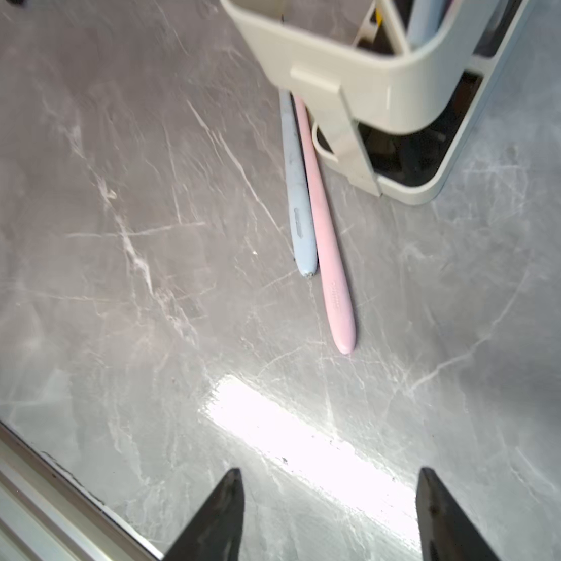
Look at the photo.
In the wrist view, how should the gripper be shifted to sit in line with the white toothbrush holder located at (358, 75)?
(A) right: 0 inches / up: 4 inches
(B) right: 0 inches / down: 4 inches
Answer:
A
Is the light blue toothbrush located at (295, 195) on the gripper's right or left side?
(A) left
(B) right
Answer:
A
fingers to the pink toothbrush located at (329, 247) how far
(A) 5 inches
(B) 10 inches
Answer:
A
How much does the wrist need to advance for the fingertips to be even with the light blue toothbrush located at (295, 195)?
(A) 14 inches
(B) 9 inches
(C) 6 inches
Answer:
C
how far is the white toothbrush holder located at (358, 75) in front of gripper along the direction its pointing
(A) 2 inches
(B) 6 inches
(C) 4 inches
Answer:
A
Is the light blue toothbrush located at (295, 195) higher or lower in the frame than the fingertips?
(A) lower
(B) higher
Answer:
B
